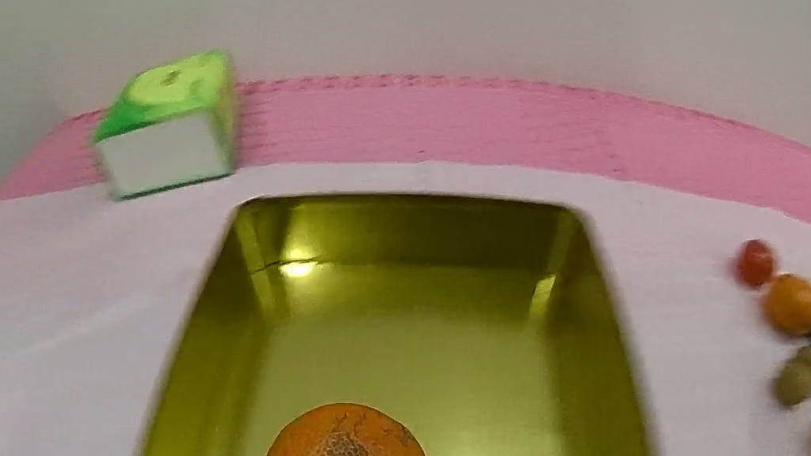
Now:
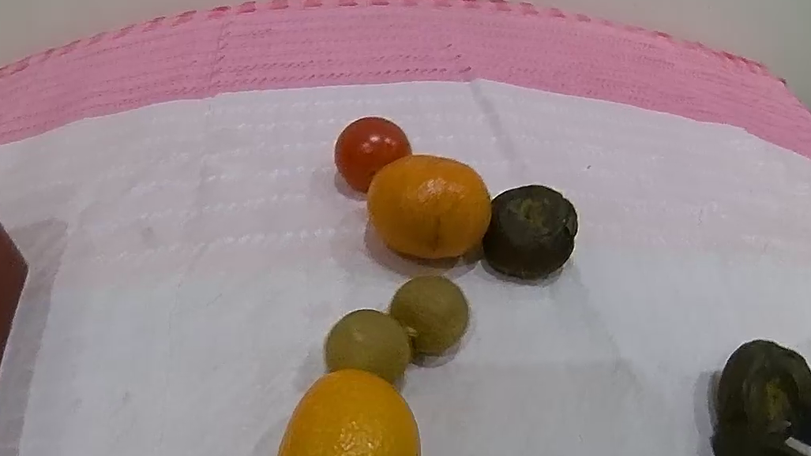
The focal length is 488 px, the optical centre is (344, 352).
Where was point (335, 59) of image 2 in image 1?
[686, 170]
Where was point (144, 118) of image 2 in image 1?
[586, 185]
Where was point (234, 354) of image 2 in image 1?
[730, 372]
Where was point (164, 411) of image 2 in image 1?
[708, 401]
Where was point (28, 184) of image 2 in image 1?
hidden
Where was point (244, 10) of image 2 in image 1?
[589, 97]
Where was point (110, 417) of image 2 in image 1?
[681, 402]
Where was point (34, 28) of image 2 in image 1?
[396, 51]
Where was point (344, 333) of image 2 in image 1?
[791, 367]
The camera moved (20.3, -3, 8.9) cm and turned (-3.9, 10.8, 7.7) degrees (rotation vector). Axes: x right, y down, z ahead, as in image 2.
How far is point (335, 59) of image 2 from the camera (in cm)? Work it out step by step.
Match in image 1: (686, 170)
Lens distortion: too large to triangulate
Estimated depth ≈ 25.4 cm
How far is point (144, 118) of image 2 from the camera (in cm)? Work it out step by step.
Match in image 1: (586, 185)
Lens distortion: too large to triangulate
Estimated depth ≈ 22.7 cm
